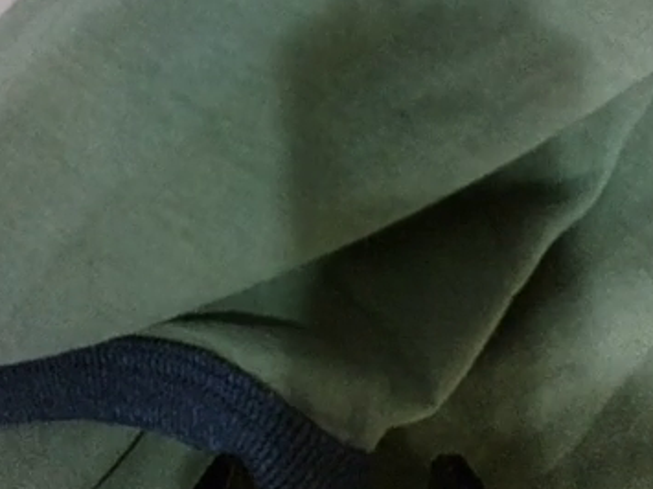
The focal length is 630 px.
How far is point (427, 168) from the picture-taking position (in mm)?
88

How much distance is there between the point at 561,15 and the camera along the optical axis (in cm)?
8.2

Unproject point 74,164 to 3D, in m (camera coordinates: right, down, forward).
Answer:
(-0.037, -0.011, 0.086)

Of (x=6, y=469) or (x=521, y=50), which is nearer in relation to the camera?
(x=521, y=50)

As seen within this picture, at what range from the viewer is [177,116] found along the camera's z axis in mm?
86

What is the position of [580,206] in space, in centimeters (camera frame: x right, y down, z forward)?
(4.0, -0.5, 9.2)

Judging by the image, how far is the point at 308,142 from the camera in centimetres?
8.8

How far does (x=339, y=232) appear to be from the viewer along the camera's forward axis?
0.296ft

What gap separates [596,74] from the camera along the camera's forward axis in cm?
8.4

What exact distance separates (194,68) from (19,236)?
38 mm

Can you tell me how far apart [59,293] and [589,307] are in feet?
0.274

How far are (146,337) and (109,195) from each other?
0.92 inches

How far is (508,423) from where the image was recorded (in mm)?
99

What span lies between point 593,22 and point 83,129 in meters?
0.077

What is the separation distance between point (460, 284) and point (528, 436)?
0.030 m

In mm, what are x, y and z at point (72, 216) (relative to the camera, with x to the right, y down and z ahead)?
(-38, -4, 88)

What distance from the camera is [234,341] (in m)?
0.094

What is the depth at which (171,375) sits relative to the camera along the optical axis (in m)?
0.094
